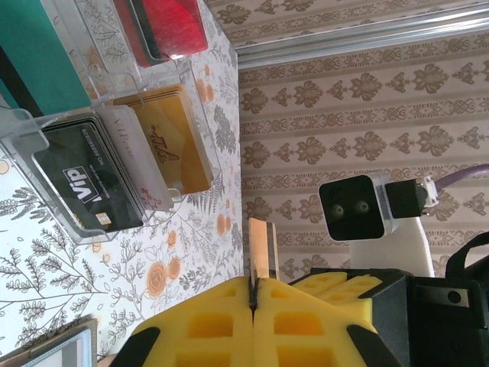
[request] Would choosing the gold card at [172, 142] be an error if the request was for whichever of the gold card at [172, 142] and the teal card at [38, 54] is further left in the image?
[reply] Yes
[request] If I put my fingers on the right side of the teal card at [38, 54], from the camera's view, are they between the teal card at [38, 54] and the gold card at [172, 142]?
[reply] Yes
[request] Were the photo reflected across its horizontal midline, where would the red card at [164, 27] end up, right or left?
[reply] Left
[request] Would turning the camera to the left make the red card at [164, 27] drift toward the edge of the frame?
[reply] No
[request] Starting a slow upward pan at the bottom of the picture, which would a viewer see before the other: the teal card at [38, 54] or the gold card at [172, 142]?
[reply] The gold card
